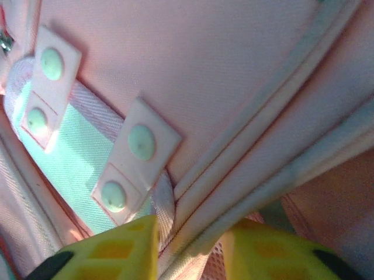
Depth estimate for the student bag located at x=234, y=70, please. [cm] 7.1 centimetres
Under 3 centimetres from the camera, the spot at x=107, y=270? No
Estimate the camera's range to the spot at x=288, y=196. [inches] 3.1 inches
